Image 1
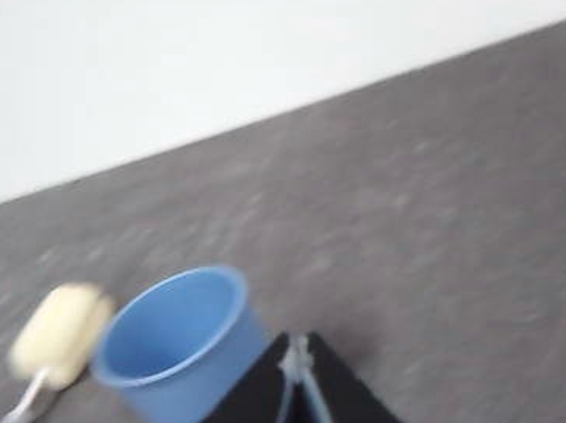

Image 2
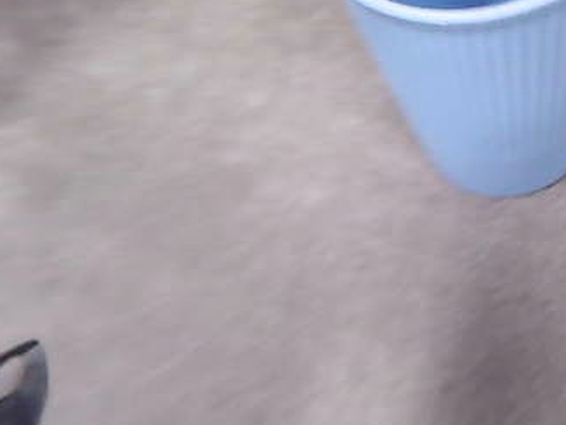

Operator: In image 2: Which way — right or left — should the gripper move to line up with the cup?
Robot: Right.
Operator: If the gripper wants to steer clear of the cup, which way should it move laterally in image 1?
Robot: Right.
